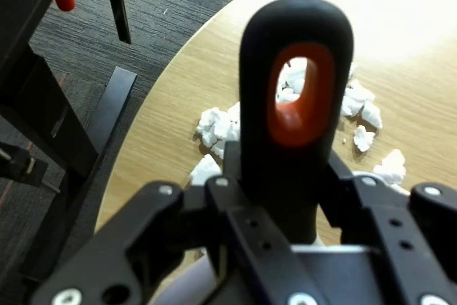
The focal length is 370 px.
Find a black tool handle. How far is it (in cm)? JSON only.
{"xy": [299, 28], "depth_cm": 10.0}
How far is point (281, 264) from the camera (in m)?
0.080
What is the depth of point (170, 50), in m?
1.329
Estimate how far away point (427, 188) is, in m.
0.121
